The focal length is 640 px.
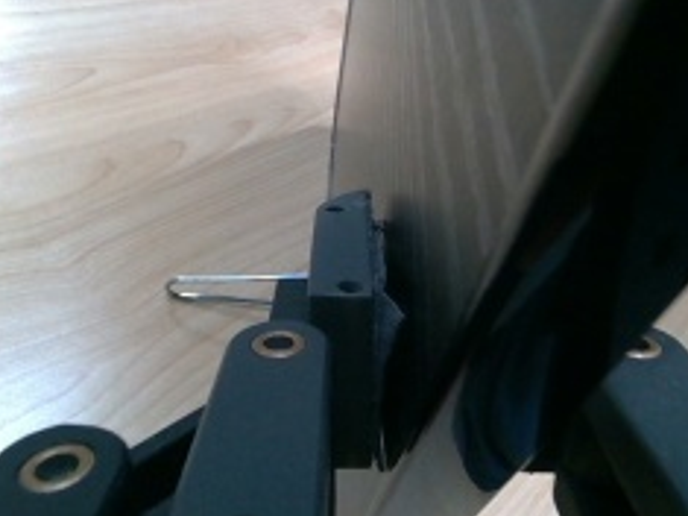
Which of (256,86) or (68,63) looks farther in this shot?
(256,86)

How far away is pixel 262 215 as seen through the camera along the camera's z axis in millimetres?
343

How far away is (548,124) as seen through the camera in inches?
1.79

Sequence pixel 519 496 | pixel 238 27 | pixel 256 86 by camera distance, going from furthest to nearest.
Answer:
pixel 238 27 → pixel 256 86 → pixel 519 496

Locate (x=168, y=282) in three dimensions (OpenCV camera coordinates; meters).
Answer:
(-0.081, 0.011, 0.296)

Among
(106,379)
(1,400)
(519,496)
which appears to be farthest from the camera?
(519,496)

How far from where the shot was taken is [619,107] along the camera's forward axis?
41mm

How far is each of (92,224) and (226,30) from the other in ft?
0.613

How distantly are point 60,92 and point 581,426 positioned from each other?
1.088ft

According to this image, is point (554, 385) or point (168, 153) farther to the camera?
point (168, 153)

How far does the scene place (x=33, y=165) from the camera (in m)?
0.301

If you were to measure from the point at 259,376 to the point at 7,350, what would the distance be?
0.719 feet

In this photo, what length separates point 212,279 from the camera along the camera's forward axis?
0.307 meters

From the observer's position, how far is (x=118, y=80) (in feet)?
1.162

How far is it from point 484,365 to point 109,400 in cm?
22.7

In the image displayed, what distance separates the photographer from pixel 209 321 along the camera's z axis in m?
0.295

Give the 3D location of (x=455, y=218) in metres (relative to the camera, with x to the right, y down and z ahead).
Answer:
(0.012, -0.004, 0.068)

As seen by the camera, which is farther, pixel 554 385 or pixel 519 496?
pixel 519 496

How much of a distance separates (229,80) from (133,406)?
0.217 m

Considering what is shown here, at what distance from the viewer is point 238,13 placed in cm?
43.6

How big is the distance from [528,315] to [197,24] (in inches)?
15.85

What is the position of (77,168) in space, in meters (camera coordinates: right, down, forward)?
(-0.130, -0.044, 0.311)

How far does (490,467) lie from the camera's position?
0.075 meters
